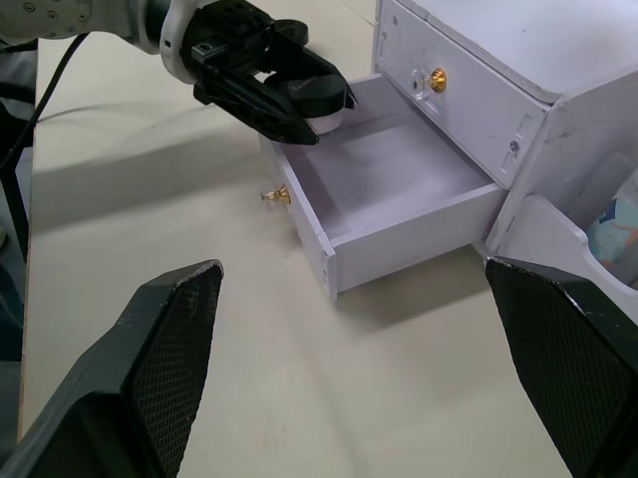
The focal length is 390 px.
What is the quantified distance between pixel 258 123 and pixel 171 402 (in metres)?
0.199

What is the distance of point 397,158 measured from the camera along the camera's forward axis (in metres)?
0.314

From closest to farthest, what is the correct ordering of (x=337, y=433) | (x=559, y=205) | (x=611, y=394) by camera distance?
(x=611, y=394), (x=337, y=433), (x=559, y=205)

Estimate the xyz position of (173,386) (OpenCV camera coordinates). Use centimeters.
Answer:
(-2.6, 2.7, 7.0)

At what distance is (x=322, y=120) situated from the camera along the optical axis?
0.251 m

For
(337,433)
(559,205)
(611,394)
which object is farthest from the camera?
(559,205)

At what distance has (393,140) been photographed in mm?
327

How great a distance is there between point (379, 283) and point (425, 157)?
0.383ft

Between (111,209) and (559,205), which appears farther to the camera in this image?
(111,209)

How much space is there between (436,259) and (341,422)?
125mm

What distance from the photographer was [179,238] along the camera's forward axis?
0.285 meters

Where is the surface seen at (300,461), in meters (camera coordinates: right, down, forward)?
(-0.010, 0.113, 0.195)

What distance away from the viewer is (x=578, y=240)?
0.636ft

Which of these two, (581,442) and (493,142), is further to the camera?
(493,142)

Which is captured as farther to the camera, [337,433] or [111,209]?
[111,209]

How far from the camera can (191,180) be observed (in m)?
0.324

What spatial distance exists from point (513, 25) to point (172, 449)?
0.260m

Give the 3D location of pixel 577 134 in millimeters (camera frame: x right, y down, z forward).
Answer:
(128, -51, 193)

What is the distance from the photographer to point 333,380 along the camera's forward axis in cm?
22.1

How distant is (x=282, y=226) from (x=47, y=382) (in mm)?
172

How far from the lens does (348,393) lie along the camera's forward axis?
0.216m

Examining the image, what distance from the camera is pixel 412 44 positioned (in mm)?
255

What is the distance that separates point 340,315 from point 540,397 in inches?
6.71
